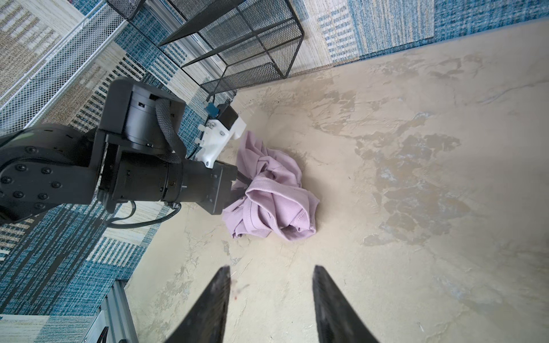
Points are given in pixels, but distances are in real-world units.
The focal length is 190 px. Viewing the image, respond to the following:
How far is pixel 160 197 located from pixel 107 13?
0.516 meters

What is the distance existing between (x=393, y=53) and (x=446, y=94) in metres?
0.144

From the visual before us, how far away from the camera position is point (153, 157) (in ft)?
0.737

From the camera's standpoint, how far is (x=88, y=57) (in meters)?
0.463

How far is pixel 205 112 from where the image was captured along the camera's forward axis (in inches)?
29.22

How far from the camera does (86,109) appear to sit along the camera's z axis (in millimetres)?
508

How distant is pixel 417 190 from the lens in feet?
0.812

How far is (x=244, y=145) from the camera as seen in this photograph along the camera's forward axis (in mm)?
385

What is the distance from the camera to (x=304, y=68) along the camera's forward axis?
539 millimetres

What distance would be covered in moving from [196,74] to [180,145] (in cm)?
58.2

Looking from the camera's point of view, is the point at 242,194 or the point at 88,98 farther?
the point at 88,98

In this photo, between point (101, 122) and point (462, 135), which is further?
point (462, 135)

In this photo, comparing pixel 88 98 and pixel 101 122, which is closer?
pixel 101 122

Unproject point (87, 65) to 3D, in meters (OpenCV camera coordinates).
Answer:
(-0.439, -0.232, 0.461)

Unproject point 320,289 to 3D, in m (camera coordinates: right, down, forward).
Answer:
(0.020, 0.047, 0.081)

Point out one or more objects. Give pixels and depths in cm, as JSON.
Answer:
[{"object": "cloth", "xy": [273, 199], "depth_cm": 29.5}]

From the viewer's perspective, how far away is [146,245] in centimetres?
65.1

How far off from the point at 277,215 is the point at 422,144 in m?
0.226
